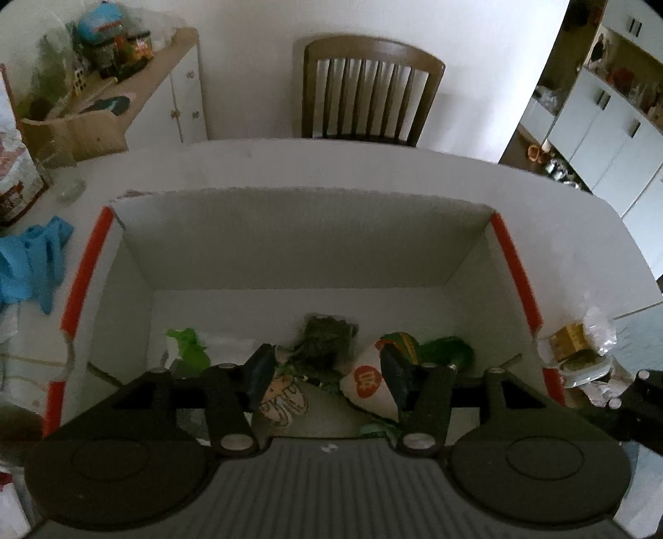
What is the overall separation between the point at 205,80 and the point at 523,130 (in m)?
2.68

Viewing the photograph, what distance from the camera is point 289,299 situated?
0.26 metres

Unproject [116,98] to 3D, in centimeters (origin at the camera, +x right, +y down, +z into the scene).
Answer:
(-39.2, -32.7, 40.1)

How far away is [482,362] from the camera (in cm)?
21.3

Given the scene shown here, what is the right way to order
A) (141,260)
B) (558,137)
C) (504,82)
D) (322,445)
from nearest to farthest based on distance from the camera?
1. (322,445)
2. (141,260)
3. (504,82)
4. (558,137)

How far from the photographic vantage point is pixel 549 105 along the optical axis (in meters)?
1.82

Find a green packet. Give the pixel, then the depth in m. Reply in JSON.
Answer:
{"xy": [448, 348], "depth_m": 0.230}

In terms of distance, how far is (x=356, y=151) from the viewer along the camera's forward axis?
0.40 metres

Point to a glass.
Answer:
[71, 183]

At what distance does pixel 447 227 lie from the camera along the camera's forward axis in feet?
0.70

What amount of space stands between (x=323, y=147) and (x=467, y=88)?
0.93 meters

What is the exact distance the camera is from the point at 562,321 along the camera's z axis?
28.8 cm

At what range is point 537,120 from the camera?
2008 mm

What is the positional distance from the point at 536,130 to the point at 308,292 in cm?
287.8

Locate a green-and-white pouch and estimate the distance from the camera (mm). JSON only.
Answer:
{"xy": [191, 344], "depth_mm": 168}

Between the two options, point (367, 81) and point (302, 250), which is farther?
point (367, 81)

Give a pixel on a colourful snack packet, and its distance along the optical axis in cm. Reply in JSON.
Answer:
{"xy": [369, 382], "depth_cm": 19.4}

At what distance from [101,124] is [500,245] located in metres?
0.52

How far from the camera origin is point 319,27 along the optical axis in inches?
28.31

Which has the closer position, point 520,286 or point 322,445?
point 322,445

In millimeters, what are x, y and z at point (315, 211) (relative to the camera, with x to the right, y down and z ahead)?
(-9, -42, 199)

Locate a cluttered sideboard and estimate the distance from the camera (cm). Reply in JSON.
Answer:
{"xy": [124, 83], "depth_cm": 45.4}

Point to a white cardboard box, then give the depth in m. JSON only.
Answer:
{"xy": [315, 245], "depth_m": 0.225}
